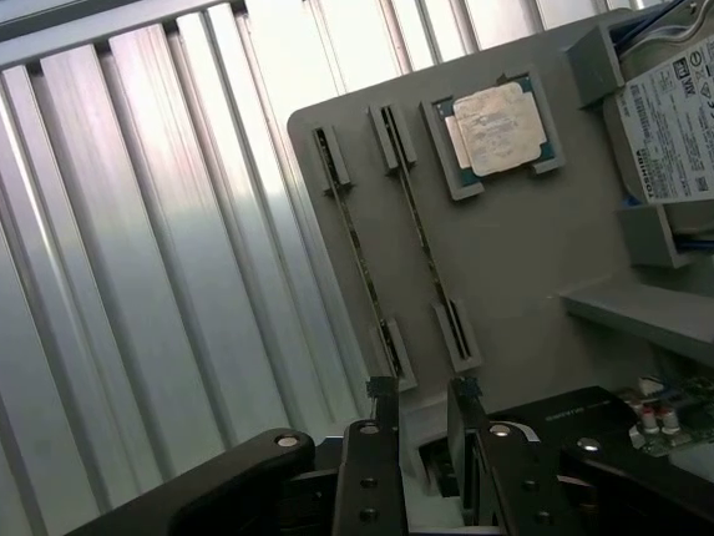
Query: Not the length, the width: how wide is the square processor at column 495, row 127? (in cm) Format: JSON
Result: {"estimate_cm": 4.4}
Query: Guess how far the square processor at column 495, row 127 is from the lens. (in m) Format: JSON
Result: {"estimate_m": 0.259}
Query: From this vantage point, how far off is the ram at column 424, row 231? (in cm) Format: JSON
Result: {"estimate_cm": 26.0}
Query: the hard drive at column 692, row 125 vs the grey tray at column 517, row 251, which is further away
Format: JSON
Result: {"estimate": "grey tray"}
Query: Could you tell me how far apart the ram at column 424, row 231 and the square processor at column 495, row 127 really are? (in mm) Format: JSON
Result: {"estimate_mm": 66}
